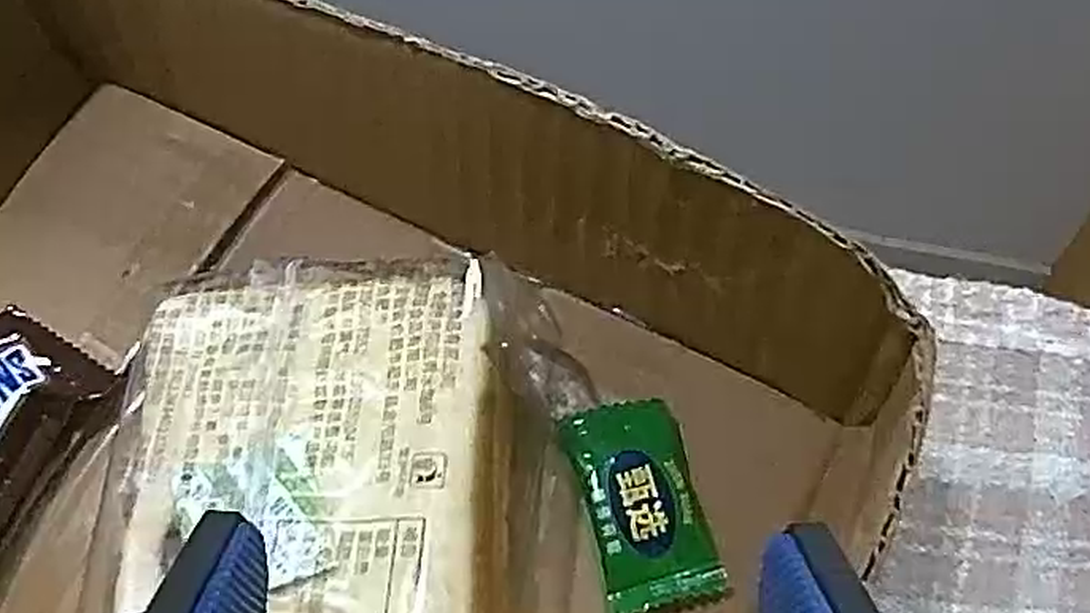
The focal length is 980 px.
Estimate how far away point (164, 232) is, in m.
0.252
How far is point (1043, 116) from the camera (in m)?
0.710
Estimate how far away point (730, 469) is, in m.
0.208
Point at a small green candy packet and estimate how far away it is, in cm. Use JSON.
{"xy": [626, 447], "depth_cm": 20.5}
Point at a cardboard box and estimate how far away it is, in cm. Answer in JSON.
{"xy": [97, 124], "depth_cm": 27.3}
